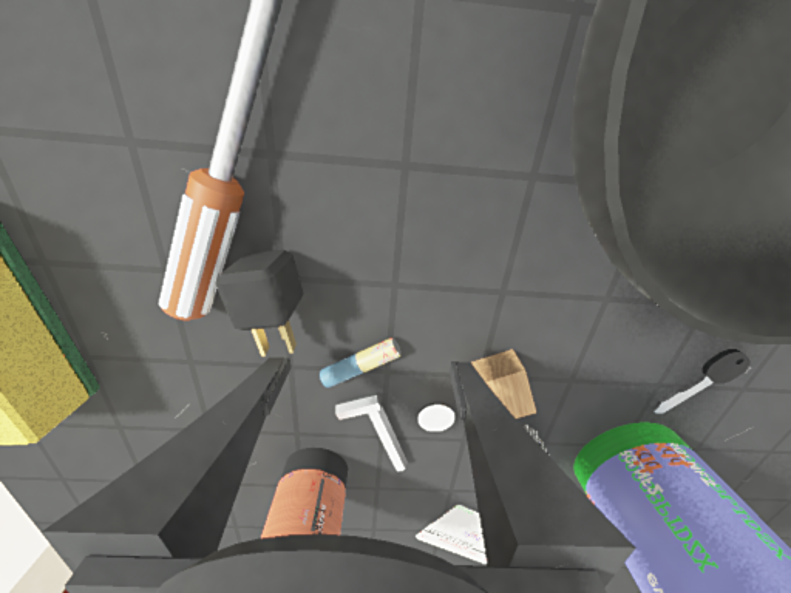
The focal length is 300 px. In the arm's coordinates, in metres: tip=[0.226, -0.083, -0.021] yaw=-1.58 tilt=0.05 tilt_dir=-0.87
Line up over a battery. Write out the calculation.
Battery: pixel (360, 363)
Where the gripper would land: (372, 335)
Offset right in the picture: about -0.006 m
Offset up in the picture: about -0.011 m
Picture right, in the arm's axes = (cos(yaw), sin(yaw)) = (cos(-1.58), sin(-1.58)) = (-0.009, -1.000)
Picture up, in the arm's axes = (-sin(yaw), cos(yaw)) = (1.000, -0.009)
Move = offset right * picture right + offset up * picture up = -0.006 * (-0.009, -1.000) + (-0.011) * (1.000, -0.009) = (-0.011, 0.006) m
Goal = tip + move = (0.226, -0.083) + (-0.011, 0.006) = (0.215, -0.077) m
Length of the move = sqrt((-0.011)^2 + 0.006^2) = 0.013 m
Lined up before the move (within 0.02 m)? 0.013 < 0.02, so yes
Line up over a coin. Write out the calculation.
Coin: pixel (436, 417)
Where the gripper would land: (372, 335)
Offset right in the picture: about 0.039 m
Offset up in the picture: about -0.059 m
Picture right, in the arm's axes = (cos(yaw), sin(yaw)) = (cos(-1.58), sin(-1.58)) = (-0.009, -1.000)
Picture up, in the arm's axes = (-sin(yaw), cos(yaw)) = (1.000, -0.009)
Move = offset right * picture right + offset up * picture up = 0.039 * (-0.009, -1.000) + (-0.059) * (1.000, -0.009) = (-0.059, -0.038) m
Goal = tip + move = (0.226, -0.083) + (-0.059, -0.038) = (0.167, -0.121) m
Length of the move = sqrt((-0.059)^2 + (-0.038)^2) = 0.070 m
Lined up before the move (within 0.02 m)? 0.070 >= 0.02, so no
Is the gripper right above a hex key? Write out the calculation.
Hex key: pixel (380, 422)
Where the gripper would land: (372, 335)
Offset right in the picture: about 0.005 m
Offset up in the picture: about -0.055 m
Picture right, in the arm's axes = (cos(yaw), sin(yaw)) = (cos(-1.58), sin(-1.58)) = (-0.009, -1.000)
Picture up, in the arm's axes = (-sin(yaw), cos(yaw)) = (1.000, -0.009)
Move = offset right * picture right + offset up * picture up = 0.005 * (-0.009, -1.000) + (-0.055) * (1.000, -0.009) = (-0.055, -0.005) m
Goal = tip + move = (0.226, -0.083) + (-0.055, -0.005) = (0.171, -0.088) m
Length of the move = sqrt((-0.055)^2 + (-0.005)^2) = 0.055 m
Lined up (within 0.02 m)? 0.055 >= 0.02, so no
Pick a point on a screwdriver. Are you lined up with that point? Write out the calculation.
Screwdriver: pixel (217, 186)
Where the gripper would land: (372, 335)
Offset right in the picture: about -0.054 m
Offset up in the picture: about 0.076 m
Picture right, in the arm's axes = (cos(yaw), sin(yaw)) = (cos(-1.58), sin(-1.58)) = (-0.009, -1.000)
Picture up, in the arm's axes = (-sin(yaw), cos(yaw)) = (1.000, -0.009)
Move = offset right * picture right + offset up * picture up = -0.054 * (-0.009, -1.000) + 0.076 * (1.000, -0.009) = (0.076, 0.053) m
Goal = tip + move = (0.226, -0.083) + (0.076, 0.053) = (0.302, -0.030) m
Length of the move = sqrt(0.076^2 + 0.053^2) = 0.093 m
Lined up (within 0.02 m)? 0.093 >= 0.02, so no
